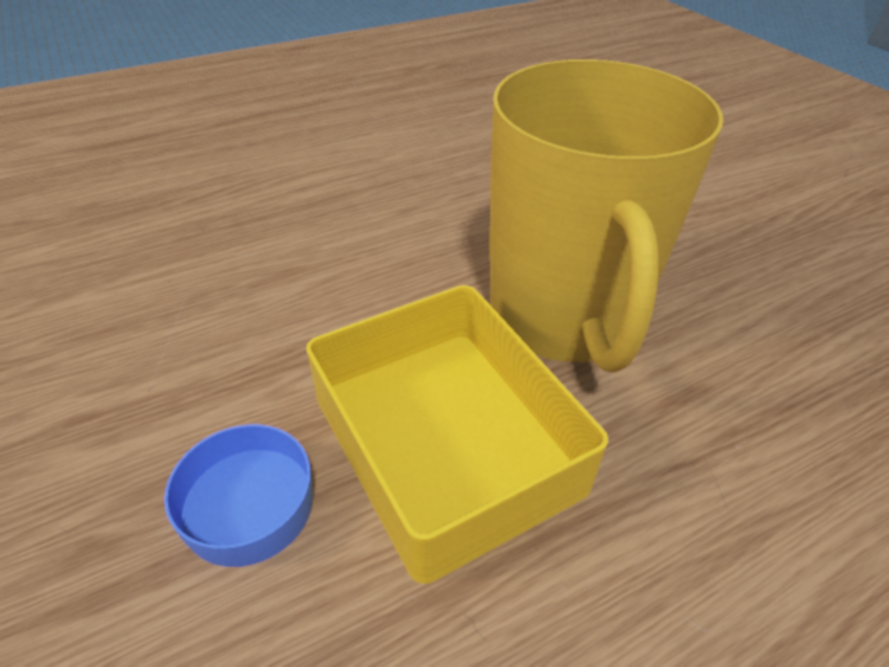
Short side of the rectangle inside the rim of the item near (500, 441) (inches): 3.2
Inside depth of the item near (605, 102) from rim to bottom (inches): 4.4
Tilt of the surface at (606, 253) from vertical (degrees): 3
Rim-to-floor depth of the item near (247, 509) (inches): 0.6
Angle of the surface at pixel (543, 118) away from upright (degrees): 2
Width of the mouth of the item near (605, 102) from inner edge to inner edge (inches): 3.6
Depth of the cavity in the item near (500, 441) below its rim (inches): 1.3
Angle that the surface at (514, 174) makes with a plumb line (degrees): 2
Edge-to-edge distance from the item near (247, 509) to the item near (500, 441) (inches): 0.7
